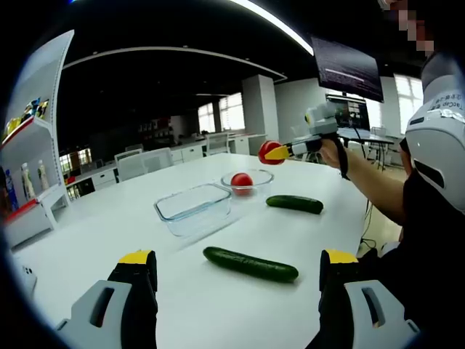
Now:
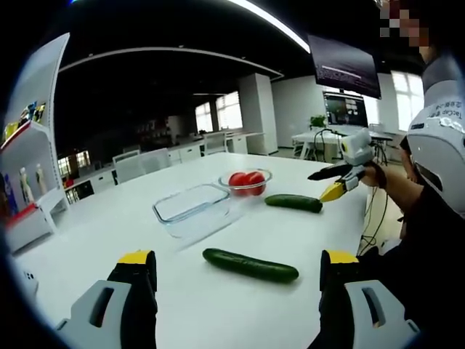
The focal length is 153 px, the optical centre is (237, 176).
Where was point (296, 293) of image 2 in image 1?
[296, 293]
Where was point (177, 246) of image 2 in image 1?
[178, 245]
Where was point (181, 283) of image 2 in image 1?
[181, 280]
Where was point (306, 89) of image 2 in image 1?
[309, 91]
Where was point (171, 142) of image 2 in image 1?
[173, 141]
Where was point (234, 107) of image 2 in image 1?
[237, 108]
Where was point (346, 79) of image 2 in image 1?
[349, 82]
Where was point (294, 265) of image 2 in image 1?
[294, 264]
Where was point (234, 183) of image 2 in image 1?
[236, 183]
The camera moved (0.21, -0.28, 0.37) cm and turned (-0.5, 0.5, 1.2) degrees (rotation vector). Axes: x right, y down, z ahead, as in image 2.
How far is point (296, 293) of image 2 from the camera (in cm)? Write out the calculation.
In image 1: (296, 293)
Lens distortion: too large to triangulate
Depth by eye ~ 16.2 cm
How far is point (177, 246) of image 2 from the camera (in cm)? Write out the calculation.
In image 1: (178, 245)
Lens distortion: too large to triangulate
Depth by eye ~ 29.1 cm
